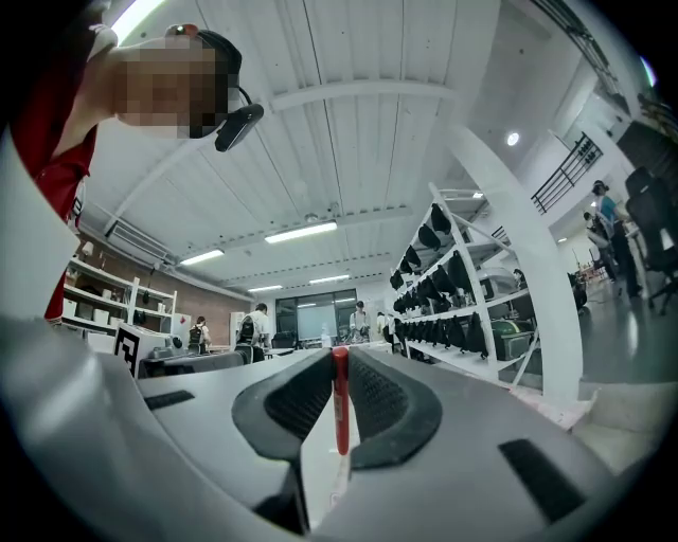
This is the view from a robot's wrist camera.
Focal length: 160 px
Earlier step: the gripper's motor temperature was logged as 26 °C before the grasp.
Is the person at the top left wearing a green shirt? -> No, it's red.
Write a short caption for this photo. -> A gripper holds a slim red object in a busy workshop with shelves and several people.
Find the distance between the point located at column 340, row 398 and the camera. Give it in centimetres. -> 11 centimetres.
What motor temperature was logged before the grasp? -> The motor temperature was logged as 26 °C.
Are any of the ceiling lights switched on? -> Yes, several are lit.
